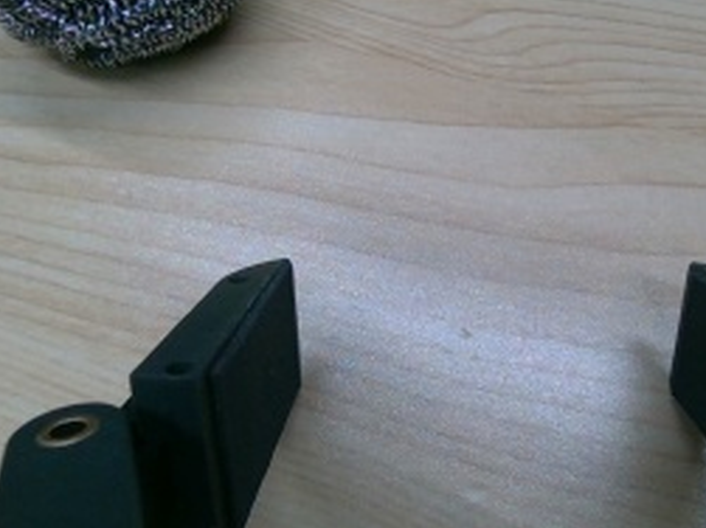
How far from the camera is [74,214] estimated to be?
0.445 ft

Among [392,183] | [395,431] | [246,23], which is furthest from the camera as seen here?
[246,23]

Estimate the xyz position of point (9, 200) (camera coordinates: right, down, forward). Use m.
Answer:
(-0.071, -0.013, 0.139)

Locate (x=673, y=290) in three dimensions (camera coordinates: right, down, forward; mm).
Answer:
(64, 5, 115)

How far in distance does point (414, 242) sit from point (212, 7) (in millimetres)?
70

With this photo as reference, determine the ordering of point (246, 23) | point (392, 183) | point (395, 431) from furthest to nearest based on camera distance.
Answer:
point (246, 23) > point (392, 183) > point (395, 431)

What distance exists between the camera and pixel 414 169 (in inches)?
5.26

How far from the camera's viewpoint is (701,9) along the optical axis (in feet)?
0.50

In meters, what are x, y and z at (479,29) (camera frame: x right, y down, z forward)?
(0.032, -0.059, 0.153)

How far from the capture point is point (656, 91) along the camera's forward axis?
0.458 feet

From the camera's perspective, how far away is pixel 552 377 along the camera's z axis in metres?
0.11

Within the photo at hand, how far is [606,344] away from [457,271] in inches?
1.26

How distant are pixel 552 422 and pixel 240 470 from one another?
5.8cm

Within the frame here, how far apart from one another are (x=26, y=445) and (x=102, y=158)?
91 mm

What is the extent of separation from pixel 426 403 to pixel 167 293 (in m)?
0.06

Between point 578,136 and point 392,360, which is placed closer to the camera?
point 392,360

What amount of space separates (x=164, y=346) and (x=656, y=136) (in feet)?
0.38

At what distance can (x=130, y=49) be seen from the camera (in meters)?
0.14

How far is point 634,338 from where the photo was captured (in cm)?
11.0

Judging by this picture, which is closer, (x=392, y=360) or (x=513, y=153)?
(x=392, y=360)

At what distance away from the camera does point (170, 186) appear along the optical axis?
0.14 m

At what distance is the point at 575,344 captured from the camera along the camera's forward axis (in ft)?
0.36
